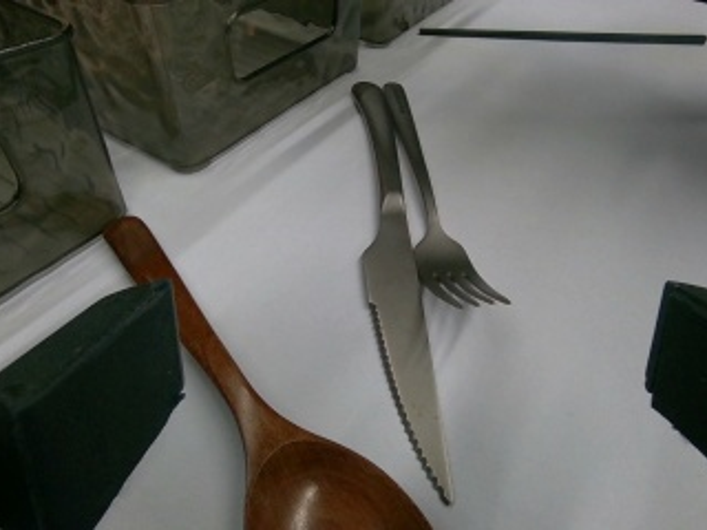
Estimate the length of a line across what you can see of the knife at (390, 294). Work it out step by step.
Physical span ~ 1.9 cm
Endpoints: (370, 298), (420, 290)
Span in pixels = sqrt((420 - 370)**2 + (298 - 290)**2) = 51 px
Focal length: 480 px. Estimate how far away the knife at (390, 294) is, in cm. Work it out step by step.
Distance = focal length * physical span / span in pixels = 480 * 1.9 / 51 = 17.9 cm
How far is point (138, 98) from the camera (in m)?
0.206
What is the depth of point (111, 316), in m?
0.070
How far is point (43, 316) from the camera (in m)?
0.166
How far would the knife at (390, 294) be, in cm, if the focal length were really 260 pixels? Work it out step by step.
Distance = focal length * physical span / span in pixels = 260 * 1.9 / 51 = 9.7 cm
